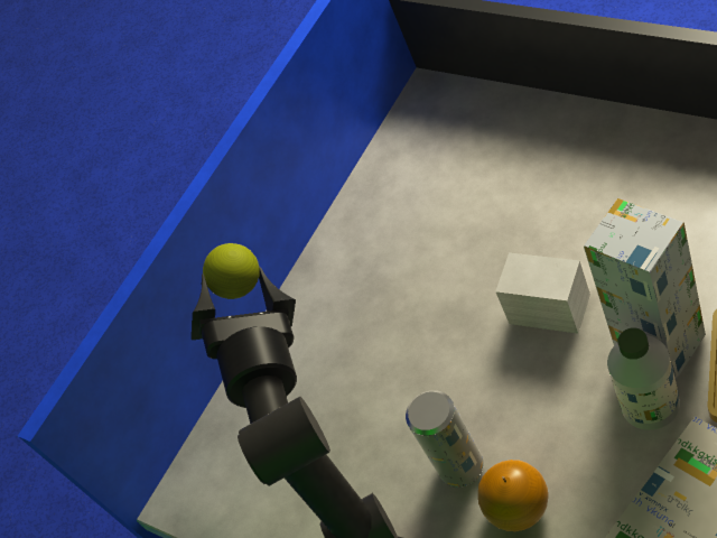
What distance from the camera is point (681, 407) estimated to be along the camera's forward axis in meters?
1.304

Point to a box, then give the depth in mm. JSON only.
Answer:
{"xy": [646, 278], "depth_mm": 1175}

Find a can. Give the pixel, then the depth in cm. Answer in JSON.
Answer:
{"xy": [445, 438], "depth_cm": 124.9}

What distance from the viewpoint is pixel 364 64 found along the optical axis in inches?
64.45

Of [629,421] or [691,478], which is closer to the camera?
[691,478]

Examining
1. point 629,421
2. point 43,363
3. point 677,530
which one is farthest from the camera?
point 43,363

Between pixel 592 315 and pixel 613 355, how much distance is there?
16.6 centimetres

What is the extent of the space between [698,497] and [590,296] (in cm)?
29.7

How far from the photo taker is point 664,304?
1221mm

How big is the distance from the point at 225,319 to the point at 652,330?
0.450 metres

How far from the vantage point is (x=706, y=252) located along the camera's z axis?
4.617 feet

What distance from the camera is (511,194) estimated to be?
155.5 centimetres

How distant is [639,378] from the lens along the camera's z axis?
4.023 ft

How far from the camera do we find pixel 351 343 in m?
1.502

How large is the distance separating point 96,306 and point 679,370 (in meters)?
1.531

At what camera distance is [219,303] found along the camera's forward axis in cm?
149.2

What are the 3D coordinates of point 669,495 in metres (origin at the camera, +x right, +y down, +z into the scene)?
(0.321, 0.234, 1.228)

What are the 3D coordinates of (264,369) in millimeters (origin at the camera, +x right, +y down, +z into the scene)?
(-94, 101, 1210)

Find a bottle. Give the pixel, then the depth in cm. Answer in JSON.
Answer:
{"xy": [643, 380], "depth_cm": 122.6}
